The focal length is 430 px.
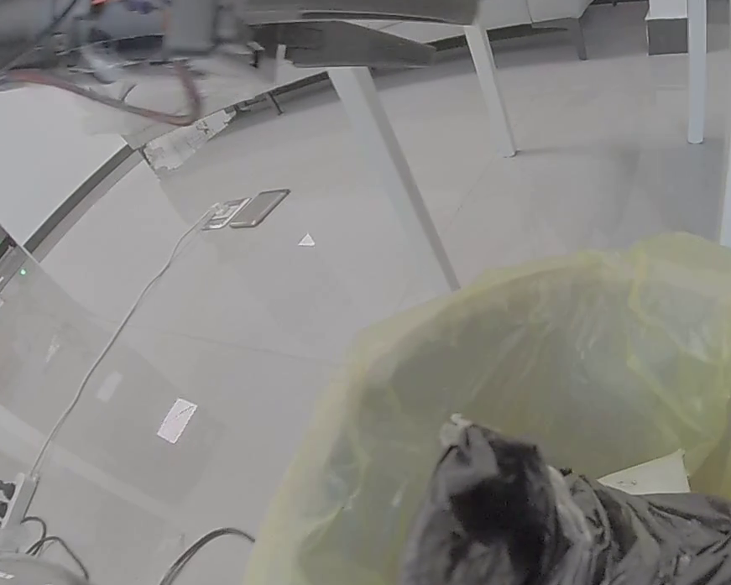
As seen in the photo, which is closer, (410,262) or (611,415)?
(611,415)

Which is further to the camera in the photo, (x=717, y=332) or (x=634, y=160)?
(x=634, y=160)

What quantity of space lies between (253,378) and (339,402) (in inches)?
19.56

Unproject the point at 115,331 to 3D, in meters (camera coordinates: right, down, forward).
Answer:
(-0.616, 0.077, 1.060)

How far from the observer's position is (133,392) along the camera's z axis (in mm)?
812

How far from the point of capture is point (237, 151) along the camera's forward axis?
68.33 inches

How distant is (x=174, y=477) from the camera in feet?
1.918

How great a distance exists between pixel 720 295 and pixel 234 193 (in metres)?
1.350

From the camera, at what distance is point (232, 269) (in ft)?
3.107

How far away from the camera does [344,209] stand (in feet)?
2.974

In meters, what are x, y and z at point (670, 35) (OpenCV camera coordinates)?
(0.707, -0.700, 0.863)

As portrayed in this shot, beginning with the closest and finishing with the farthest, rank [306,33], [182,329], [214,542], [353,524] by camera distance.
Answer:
[353,524]
[306,33]
[214,542]
[182,329]

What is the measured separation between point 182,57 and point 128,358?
0.924 metres

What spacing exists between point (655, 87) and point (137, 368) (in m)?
1.216

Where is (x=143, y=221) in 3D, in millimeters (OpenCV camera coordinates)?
(-858, -281, 1695)

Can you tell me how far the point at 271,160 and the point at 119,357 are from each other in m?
0.745

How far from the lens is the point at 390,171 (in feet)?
1.476

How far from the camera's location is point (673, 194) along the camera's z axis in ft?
1.693

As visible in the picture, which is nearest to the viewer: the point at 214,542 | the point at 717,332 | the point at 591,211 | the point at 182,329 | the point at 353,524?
the point at 717,332

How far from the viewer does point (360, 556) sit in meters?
0.158

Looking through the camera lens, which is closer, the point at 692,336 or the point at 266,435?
the point at 692,336

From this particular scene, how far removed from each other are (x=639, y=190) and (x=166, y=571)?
0.818 metres

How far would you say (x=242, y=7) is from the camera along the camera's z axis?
0.119m
